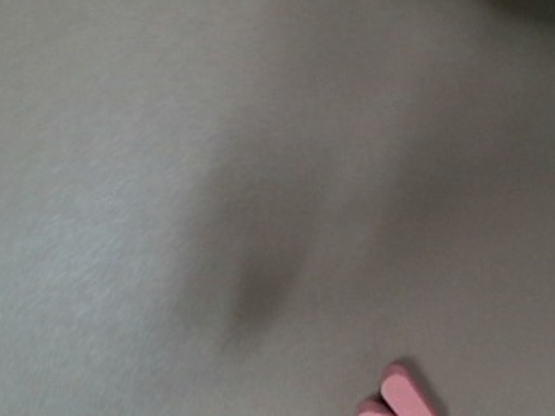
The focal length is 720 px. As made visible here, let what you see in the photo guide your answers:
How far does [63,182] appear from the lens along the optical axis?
0.680 ft

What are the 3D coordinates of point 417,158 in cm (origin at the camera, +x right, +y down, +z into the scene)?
(3.9, -1.4, 19.7)

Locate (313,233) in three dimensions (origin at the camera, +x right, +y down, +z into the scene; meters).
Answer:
(0.011, 0.007, 0.203)

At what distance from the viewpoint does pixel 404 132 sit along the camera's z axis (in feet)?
0.642

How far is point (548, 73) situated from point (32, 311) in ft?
0.528

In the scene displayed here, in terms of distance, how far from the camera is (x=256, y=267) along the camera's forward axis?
20.7 cm

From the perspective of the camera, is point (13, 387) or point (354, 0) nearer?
point (354, 0)

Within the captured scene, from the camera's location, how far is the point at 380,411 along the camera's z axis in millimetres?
206

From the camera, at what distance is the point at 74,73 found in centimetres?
20.1

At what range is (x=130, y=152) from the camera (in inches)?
8.03

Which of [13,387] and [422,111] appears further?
[13,387]

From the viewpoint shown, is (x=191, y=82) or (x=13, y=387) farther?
(x=13, y=387)

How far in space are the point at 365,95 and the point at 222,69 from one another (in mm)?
39

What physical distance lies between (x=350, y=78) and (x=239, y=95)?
0.031m

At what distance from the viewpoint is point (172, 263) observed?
20.9 centimetres

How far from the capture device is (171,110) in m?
0.201

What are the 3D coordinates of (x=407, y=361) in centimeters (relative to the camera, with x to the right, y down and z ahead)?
(3.8, 4.5, 20.8)

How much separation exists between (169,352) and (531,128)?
0.400 ft

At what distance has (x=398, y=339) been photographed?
0.207 metres

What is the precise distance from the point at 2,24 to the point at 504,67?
136 mm

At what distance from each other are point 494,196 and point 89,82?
0.116 meters
